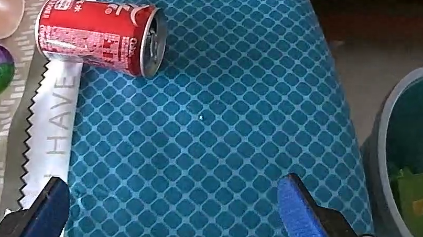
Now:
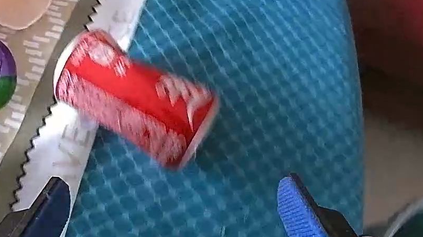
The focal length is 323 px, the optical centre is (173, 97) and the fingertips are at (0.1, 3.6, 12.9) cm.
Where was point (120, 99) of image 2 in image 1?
[82, 29]
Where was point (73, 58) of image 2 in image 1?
[43, 15]
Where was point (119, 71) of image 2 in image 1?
[76, 10]
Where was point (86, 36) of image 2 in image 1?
[50, 0]
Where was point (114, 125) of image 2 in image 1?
[82, 50]
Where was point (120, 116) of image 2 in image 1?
[86, 41]
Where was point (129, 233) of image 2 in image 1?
[121, 142]
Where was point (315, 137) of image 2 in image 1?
[265, 29]
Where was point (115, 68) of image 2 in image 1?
[73, 9]
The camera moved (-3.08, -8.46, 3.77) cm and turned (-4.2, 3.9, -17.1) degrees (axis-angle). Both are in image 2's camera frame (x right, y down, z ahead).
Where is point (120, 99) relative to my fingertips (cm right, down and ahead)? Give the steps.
Match in image 1: (82, 29)
Lens distortion: small
Without the rotation = (82, 29) rotated by (4.2, -3.9, 17.1) degrees = (85, -26)
Disparity in y = -26 - 99 = -125 px
Pixels from centre = -26 - 97 = -123 px
Depth = (focal length · move down - pixels from centre · move ahead) / disparity = (323 · (-8.46) - (-123) · 3.77) / (-125) = (-2732.58 - (-463.71)) / (-125) = -2268.87 / (-125) = 18.2 cm
Right of the camera = (x - centre x) · depth / focal length = (120 - 173) · 18.2 / 323 = -3.0 cm
Down from the camera = (y - centre y) · depth / focal length = (99 - 97) · 18.2 / 323 = 0.1 cm
From the fingertips = (right, down, depth) - fingertips = (-3.0, 0.1, 18.2) - (0.1, 3.6, 12.9) = (-3.1, -3.5, 5.3) cm
If I closed now, would that point be between the fingertips? no
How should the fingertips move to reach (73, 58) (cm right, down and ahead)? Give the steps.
Match in image 1: (43, 15)
Lens distortion: too large to triangulate
Estimated depth ≈ 17.8 cm
Right of the camera ≈ -5.7 cm
Down from the camera ≈ -2.2 cm
From the fingertips = (right, down, depth) - fingertips = (-5.7, -2.2, 17.8) - (0.1, 3.6, 12.9) = (-5.8, -5.8, 4.9) cm
If I closed now, would that point be between the fingertips? no
